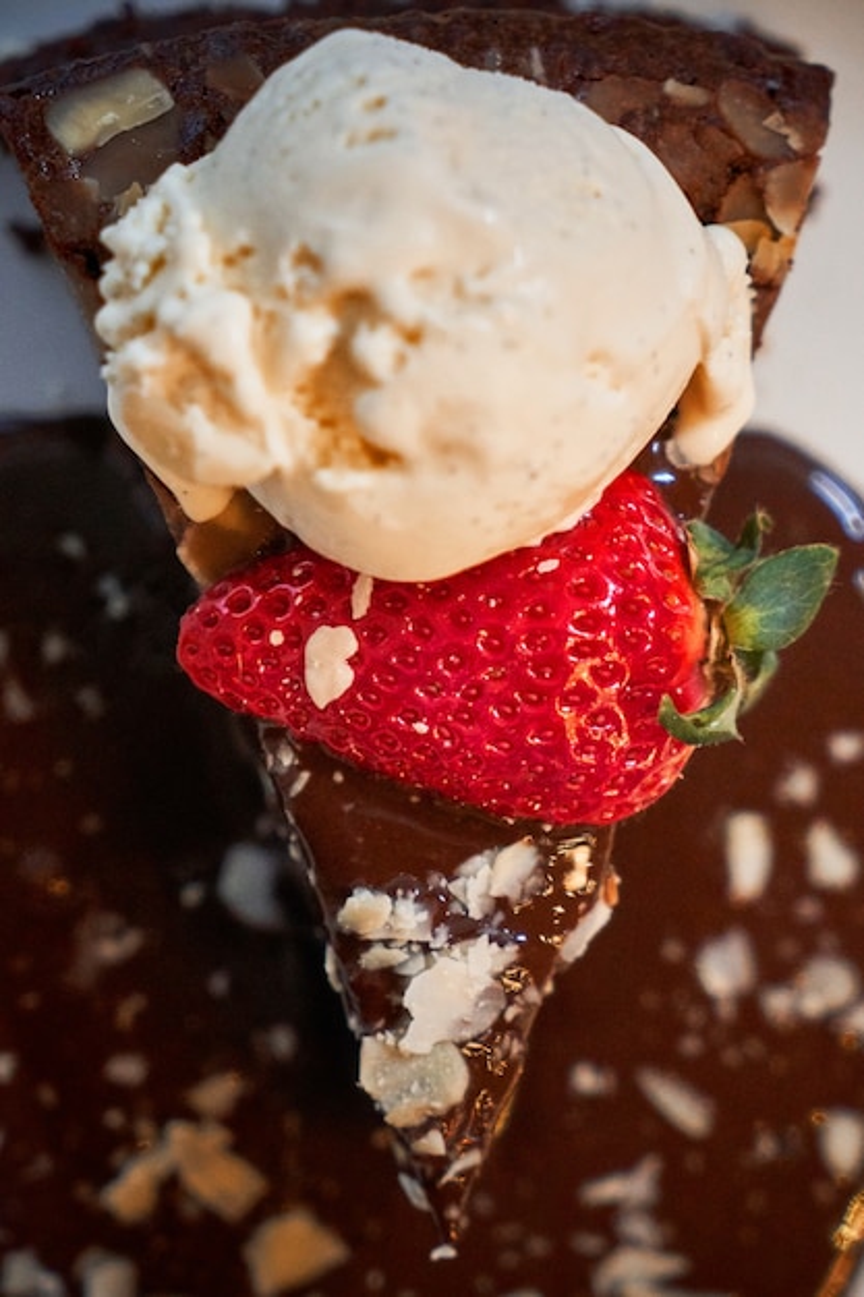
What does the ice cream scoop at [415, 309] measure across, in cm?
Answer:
4.9 cm
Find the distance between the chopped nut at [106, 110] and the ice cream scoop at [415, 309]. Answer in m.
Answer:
0.052 m
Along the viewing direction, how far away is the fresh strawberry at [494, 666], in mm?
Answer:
160 mm
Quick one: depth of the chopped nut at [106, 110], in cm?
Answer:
17.6 cm
